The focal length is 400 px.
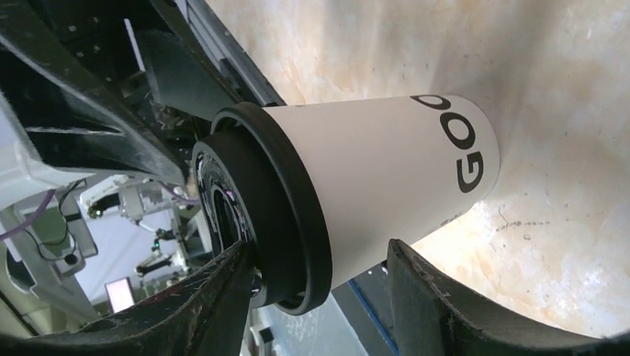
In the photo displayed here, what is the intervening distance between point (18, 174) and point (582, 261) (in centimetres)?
51.7

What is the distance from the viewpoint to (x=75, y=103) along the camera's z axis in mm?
192

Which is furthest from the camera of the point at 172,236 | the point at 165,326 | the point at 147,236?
the point at 147,236

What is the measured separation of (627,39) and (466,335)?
0.406ft

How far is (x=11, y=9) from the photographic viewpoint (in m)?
0.166

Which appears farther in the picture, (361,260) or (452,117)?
(452,117)

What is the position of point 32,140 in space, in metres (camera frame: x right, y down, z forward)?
(-0.137, -0.018, 0.198)

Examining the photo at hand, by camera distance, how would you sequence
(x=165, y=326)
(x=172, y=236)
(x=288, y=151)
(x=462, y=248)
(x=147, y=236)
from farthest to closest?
1. (x=147, y=236)
2. (x=172, y=236)
3. (x=462, y=248)
4. (x=288, y=151)
5. (x=165, y=326)

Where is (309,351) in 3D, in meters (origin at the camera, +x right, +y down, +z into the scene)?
(-0.007, 0.256, 0.574)

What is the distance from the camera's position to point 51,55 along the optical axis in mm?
173

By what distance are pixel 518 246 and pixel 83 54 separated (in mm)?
245

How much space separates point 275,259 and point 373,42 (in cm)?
17.7

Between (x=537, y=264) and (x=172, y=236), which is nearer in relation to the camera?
(x=537, y=264)

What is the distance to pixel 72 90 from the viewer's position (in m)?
0.175

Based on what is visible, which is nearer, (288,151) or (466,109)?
(288,151)

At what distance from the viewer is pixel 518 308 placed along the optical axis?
20.1 cm

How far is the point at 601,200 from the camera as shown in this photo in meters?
0.148

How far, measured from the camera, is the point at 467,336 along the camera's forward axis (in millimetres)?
65

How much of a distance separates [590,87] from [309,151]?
106mm

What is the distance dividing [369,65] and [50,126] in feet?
0.610

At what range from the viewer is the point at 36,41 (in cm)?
17.0

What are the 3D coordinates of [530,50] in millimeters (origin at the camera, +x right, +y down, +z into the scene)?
(88, -53, 160)

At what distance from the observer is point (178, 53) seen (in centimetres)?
22.0
